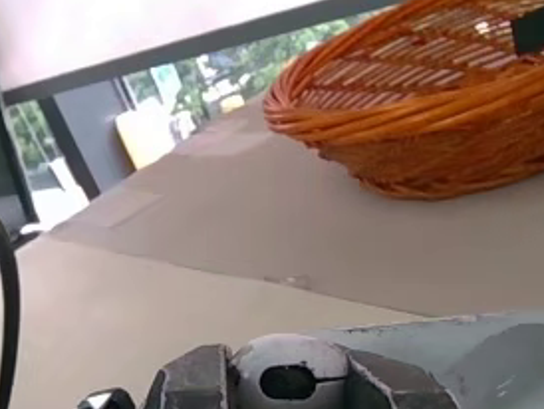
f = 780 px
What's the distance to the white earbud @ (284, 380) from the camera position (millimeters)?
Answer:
It's 95 mm away.
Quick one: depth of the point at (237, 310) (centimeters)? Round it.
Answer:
About 44 cm from the camera.
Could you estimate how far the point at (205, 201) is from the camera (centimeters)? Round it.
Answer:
It's 62 cm away.
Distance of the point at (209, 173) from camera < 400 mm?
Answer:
no
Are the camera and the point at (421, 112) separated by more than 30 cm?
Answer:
yes
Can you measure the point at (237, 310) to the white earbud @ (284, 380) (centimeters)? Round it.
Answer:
It's about 35 cm.
